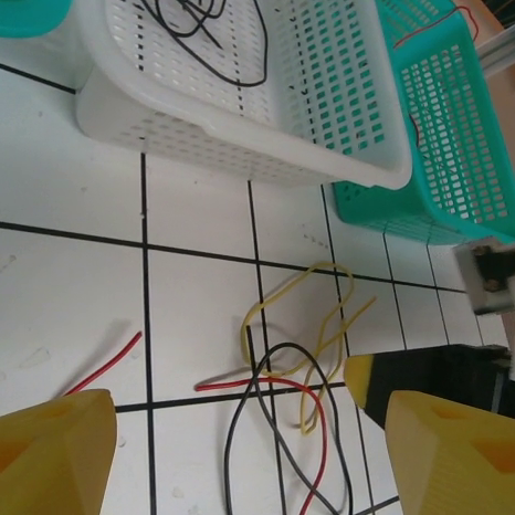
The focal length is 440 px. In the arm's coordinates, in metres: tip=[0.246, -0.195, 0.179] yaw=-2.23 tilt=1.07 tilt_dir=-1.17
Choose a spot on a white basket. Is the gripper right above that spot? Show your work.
White basket: at (148, 100)
Spot straight below the gripper: (15, 426)
Gap right in the image ≈ -0.001 m
Gap up in the image ≈ 0.130 m
Image right, in the arm's axes = (cos(yaw), sin(yaw)) = (cos(-2.23), sin(-2.23)) = (-0.612, -0.790)
Image up, in the arm's axes = (-sin(yaw), cos(yaw)) = (0.790, -0.612)
Move = gap right × image right + gap up × image up = -0.001 × (-0.612, -0.790) + 0.130 × (0.790, -0.612) = (0.103, -0.079) m
Goal = tip + move = (0.246, -0.195) + (0.103, -0.079) = (0.349, -0.274) m
Length of the move = √(0.103² + (-0.079)²) = 0.130 m
Lined up (within 0.02 m)? 0.130 ≥ 0.02, so no
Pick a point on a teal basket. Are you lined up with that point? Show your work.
Teal basket: at (0, 9)
Spot straight below the gripper: (15, 426)
Gap right in the image ≈ -0.061 m
Gap up in the image ≈ 0.135 m
Image right, in the arm's axes = (cos(yaw), sin(yaw)) = (cos(-2.23), sin(-2.23)) = (-0.612, -0.790)
Image up, in the arm's axes = (-sin(yaw), cos(yaw)) = (0.790, -0.612)
Move = gap right × image right + gap up × image up = -0.061 × (-0.612, -0.790) + 0.135 × (0.790, -0.612) = (0.144, -0.034) m
Goal = tip + move = (0.246, -0.195) + (0.144, -0.034) = (0.390, -0.229) m
Length of the move = √(0.144² + (-0.034)²) = 0.148 m
Lined up (within 0.02 m)? 0.148 ≥ 0.02, so no
